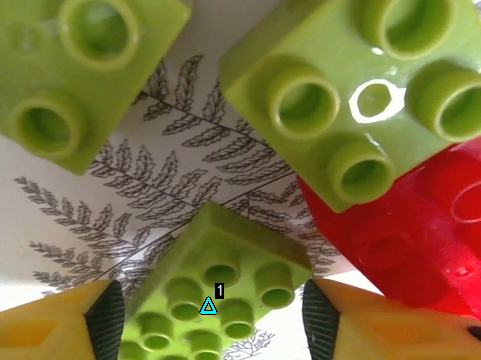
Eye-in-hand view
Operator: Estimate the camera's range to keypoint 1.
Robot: About 89 mm from the camera.
